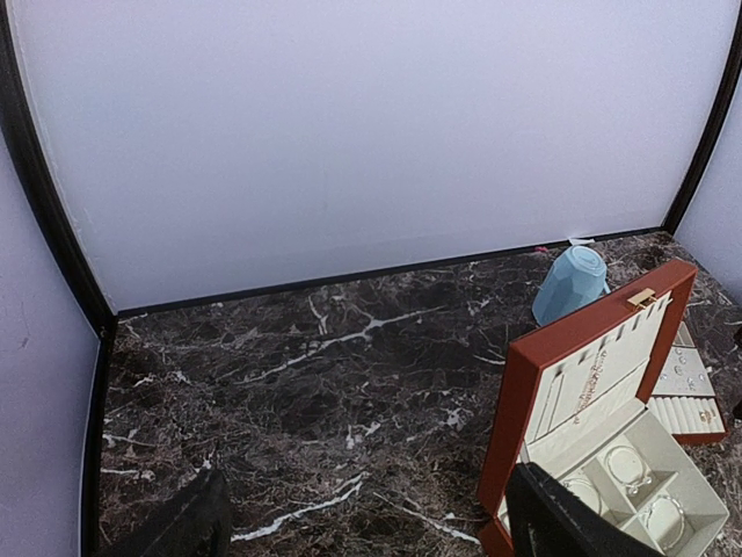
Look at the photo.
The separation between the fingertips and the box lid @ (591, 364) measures 24.8 cm.
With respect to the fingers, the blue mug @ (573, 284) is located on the right.
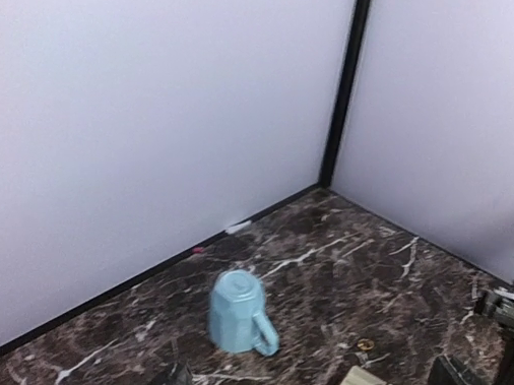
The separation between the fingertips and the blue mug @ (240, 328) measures 38.8 cm.
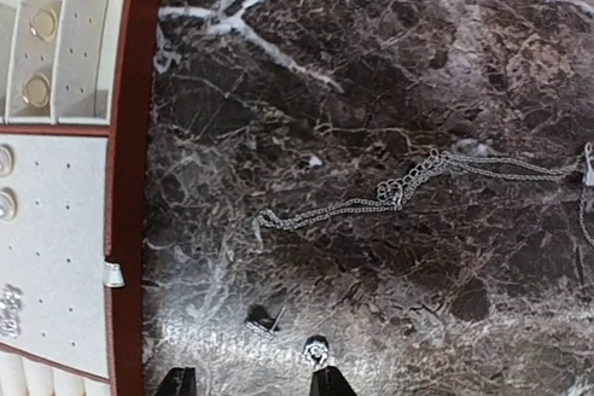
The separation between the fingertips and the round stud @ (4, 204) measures 10.9 cm.
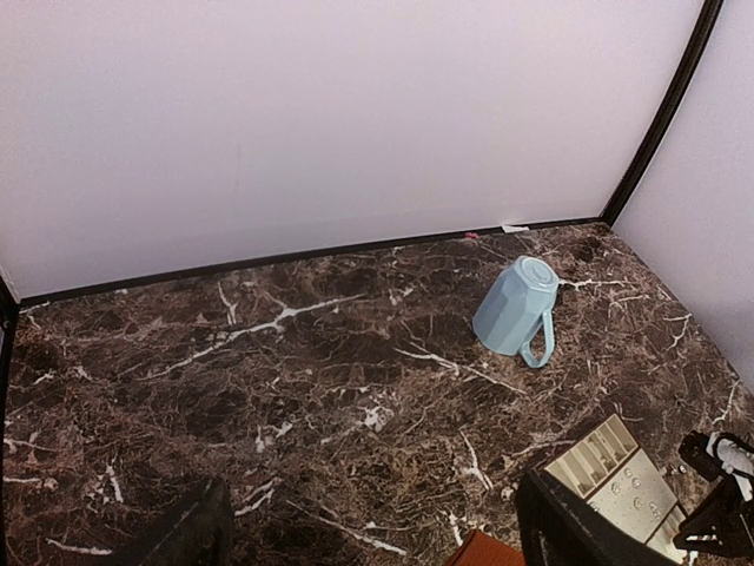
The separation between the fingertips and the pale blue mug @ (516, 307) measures 38.8 cm.
